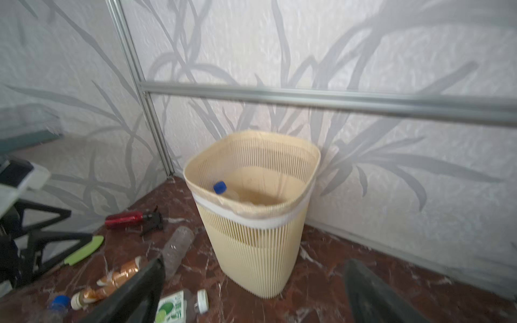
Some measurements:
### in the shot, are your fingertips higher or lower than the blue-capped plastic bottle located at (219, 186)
lower

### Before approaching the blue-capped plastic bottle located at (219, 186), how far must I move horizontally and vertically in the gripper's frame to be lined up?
79 millimetres to the left, then 179 millimetres down

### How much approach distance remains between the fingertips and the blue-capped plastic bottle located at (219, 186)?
about 339 millimetres

